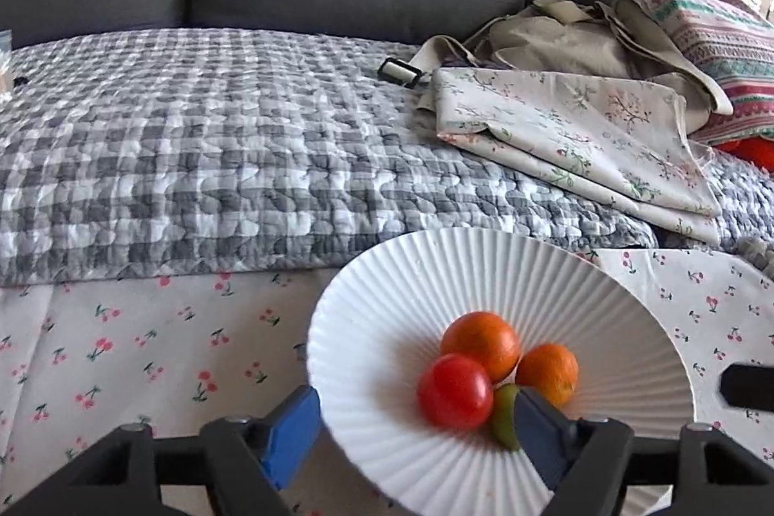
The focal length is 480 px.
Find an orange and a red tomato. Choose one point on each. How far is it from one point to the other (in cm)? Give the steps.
Orange: at (482, 337), depth ≈ 25.1 cm
Red tomato: at (454, 389), depth ≈ 23.0 cm
Gap in the image plane ≈ 2.9 cm
Depth gap = 25.1 − 23.0 = 2.1 cm
Straight-line distance = √(gap in the image plane² + depth gap²) = √(2.9² + 2.1²) = 3.6 cm
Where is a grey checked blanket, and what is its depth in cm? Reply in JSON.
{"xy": [146, 153], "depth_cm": 29.7}
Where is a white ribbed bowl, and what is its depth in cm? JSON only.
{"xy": [382, 316], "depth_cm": 27.2}
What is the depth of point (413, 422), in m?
0.23
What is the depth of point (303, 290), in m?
0.30
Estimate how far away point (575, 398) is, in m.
0.27
